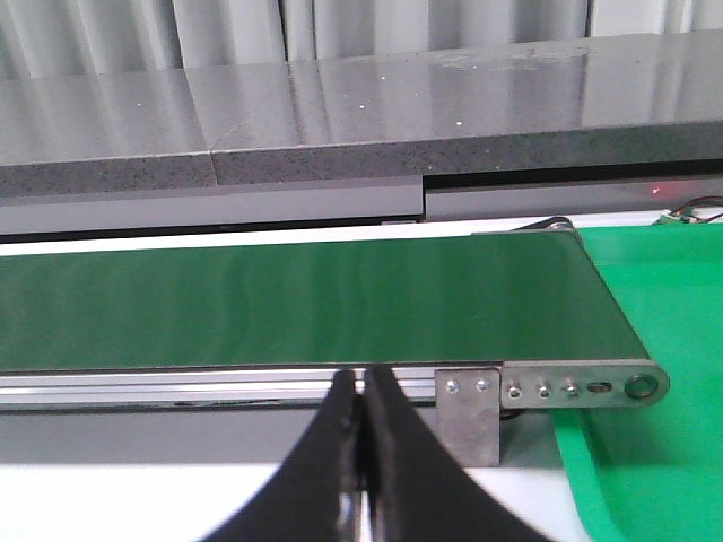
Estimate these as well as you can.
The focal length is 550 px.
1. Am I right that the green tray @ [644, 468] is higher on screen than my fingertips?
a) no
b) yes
a
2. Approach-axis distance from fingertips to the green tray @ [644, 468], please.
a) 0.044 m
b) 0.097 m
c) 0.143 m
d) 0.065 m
c
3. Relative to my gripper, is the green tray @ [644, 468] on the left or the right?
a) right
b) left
a
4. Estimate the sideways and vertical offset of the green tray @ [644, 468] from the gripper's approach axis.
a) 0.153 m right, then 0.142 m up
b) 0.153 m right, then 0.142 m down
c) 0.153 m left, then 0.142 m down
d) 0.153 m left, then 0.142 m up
b
